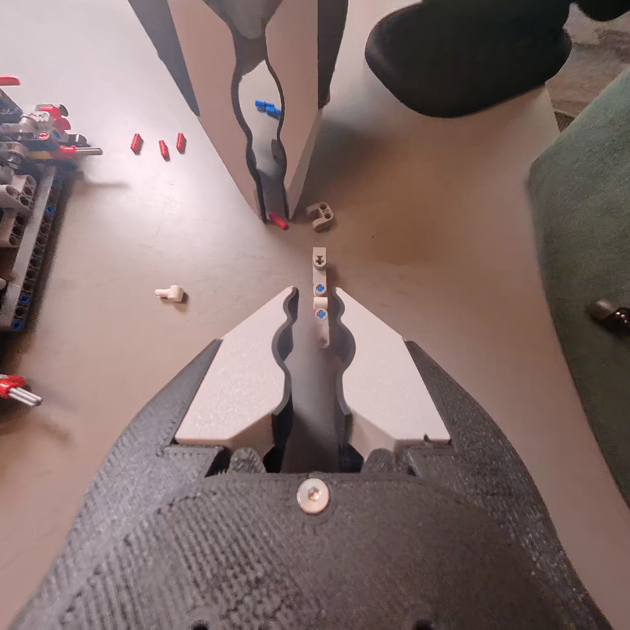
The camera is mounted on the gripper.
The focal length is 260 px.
Q1. Is the point at (604, 562) or is the point at (562, 188) the farther one from the camera?
A1. point at (562, 188)

Q2. How far from the point at (413, 73) is the point at (152, 217) in inches? Roughly is fine.
A2. 9

Q3. So how far away from us is the point at (562, 299) in this picture in inches? Roughly is fine.
A3. 7

Q4. Estimate depth: the point at (413, 73). In inches, please. Roughly is fine.
A4. 9

